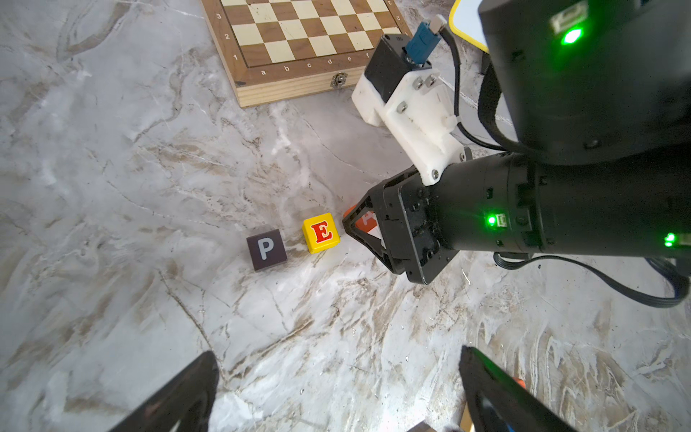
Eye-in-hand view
(1) In gripper-forward terms, how far away is the block located at column 320, row 231 from the tips in inches? Answer in a sentence.
Solution: Along where the gripper points, the separation between its tips and the block located at column 320, row 231 is 5.5 inches.
(2) Please report the left/right offset of the block located at column 320, row 231 from the gripper. Answer in inches. Answer in a sentence.
Solution: Centering the tool tip on the block located at column 320, row 231 calls for a sideways translation of 0.8 inches left.
